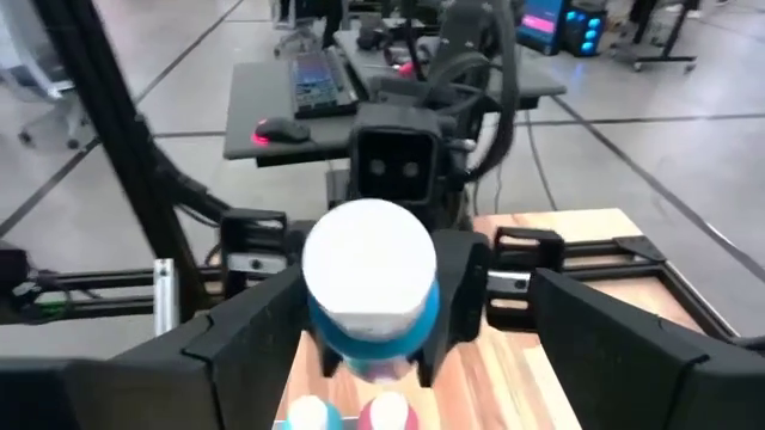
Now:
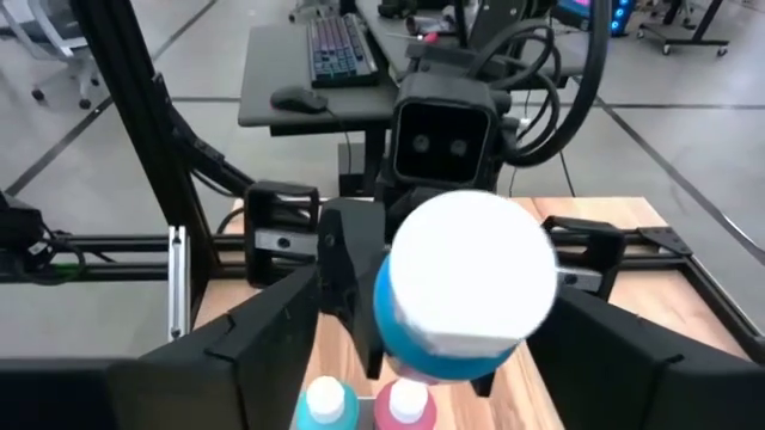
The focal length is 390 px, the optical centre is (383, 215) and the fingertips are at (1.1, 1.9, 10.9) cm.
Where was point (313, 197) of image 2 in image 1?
[283, 221]
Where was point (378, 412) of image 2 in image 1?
[360, 427]
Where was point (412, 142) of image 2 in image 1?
[370, 167]
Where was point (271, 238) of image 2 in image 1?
[245, 260]
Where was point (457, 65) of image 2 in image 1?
[408, 94]
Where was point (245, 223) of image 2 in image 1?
[221, 249]
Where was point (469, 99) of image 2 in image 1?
[415, 125]
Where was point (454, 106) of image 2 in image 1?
[402, 133]
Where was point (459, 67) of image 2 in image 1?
[411, 96]
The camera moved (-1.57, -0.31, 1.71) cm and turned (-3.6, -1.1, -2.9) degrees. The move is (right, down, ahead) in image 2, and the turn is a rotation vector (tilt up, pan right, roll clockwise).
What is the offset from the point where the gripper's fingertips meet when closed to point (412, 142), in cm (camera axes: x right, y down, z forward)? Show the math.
In image 1: (370, 167)
Lens distortion: small
Without the rotation = (370, 167) rotated by (3.6, 1.1, 2.9) degrees = (380, 142)
Parallax in x = 380 − 412 = -32 px
Pixels from centre = 380 − 383 = -3 px
Depth = (focal length × move right − pixels from centre × move ahead) ÷ parallax = (390 × (-1.57) − (-3) × 1.71) ÷ (-32) = (-612.3 − (-5.13)) ÷ (-32) = -607.17 ÷ (-32) = 19.0 cm
Right of the camera = (x − centre x) × depth ÷ focal length = (412 − 383) × 19.0 ÷ 390 = 1.4 cm
Down from the camera = (y − centre y) × depth ÷ focal length = (142 − 215) × 19.0 ÷ 390 = -3.6 cm
From the fingertips = (right, down, depth) − fingertips = (1.4, -3.6, 19.0) − (1.1, 1.9, 10.9) = (0.3, -5.5, 8.1) cm
Between the fingers? no
